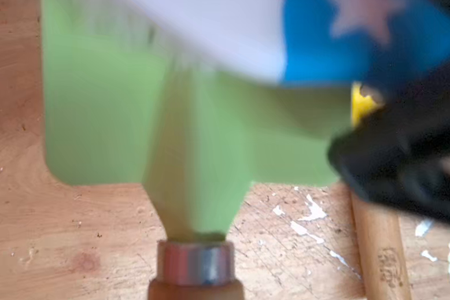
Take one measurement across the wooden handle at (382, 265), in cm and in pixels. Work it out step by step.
Physical size ≈ 2.3 cm
Edge pixels: (362, 269), (405, 262)
Size in pixels = √((405 - 362)² + (269 - 262)²) = 44 px
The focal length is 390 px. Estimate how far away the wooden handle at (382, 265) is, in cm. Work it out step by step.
Distance = focal length · physical size / size in pixels = 390 · 2.3 / 44 = 20.4 cm
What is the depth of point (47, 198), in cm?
21.5
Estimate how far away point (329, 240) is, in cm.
23.4
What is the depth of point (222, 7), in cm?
6.0
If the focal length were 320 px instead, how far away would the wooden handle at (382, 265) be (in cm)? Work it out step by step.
Distance = focal length · physical size / size in pixels = 320 · 2.3 / 44 = 16.7 cm
